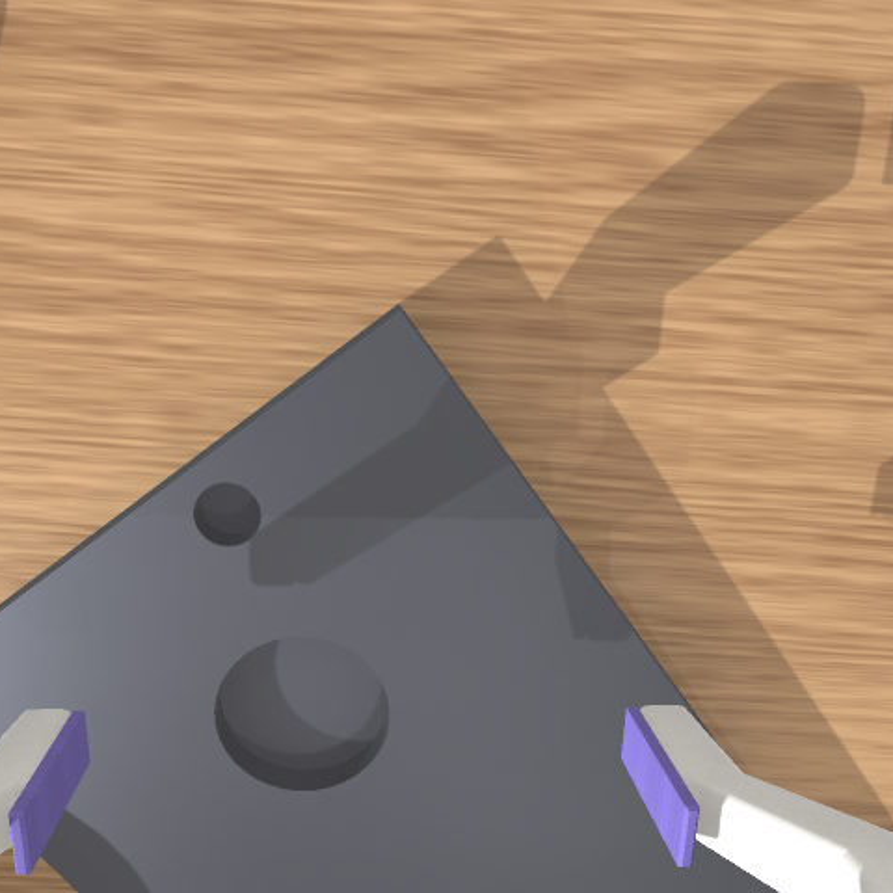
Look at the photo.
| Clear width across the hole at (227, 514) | 1.3cm |
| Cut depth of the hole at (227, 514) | 0.7cm |
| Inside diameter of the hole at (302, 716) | 3.7cm |
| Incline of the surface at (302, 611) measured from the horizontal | 0° |
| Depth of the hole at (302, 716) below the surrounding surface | 0.7cm |
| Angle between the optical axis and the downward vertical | 15° |
